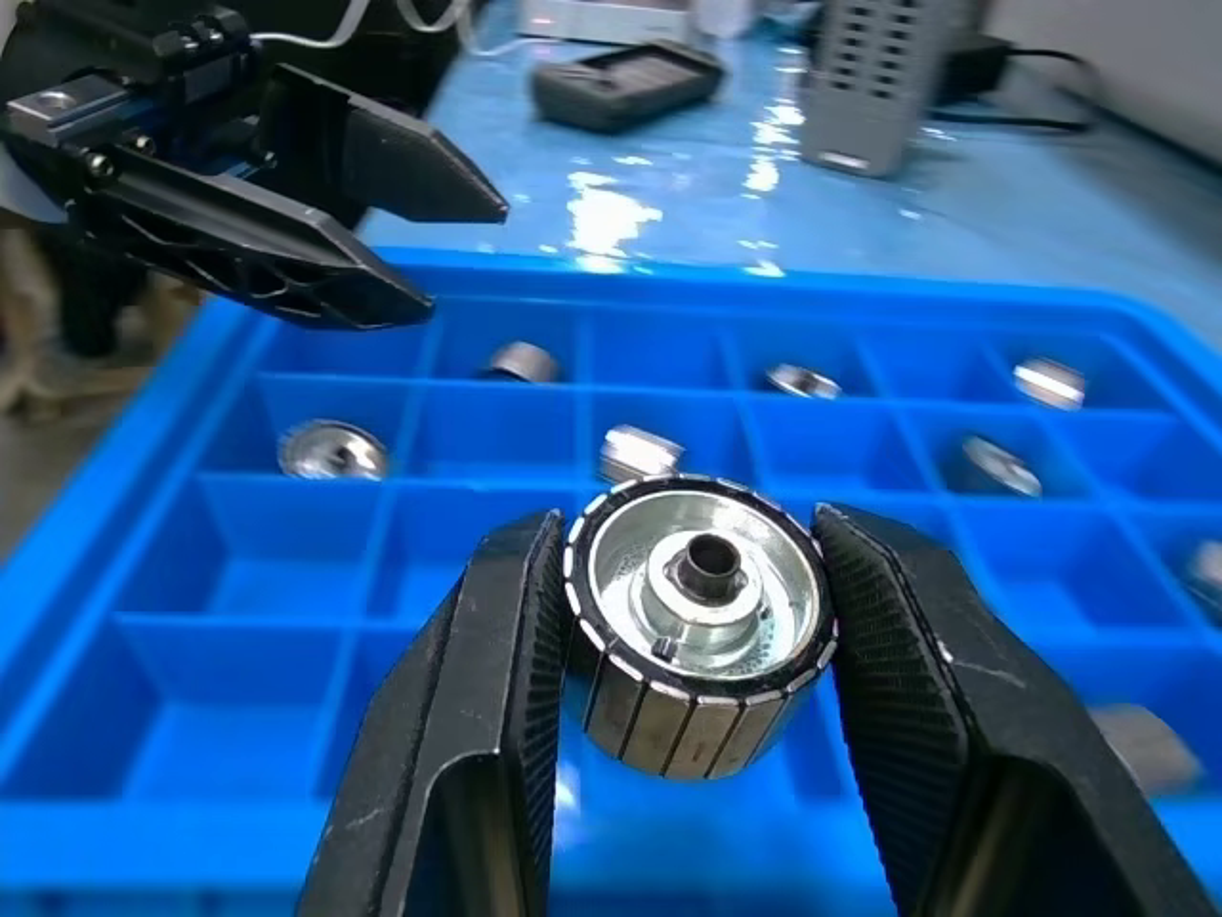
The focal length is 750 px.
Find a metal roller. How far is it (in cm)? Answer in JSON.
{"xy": [694, 577], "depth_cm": 8.5}
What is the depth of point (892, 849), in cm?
7.1
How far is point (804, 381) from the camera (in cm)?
28.9
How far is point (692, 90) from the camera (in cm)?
67.7
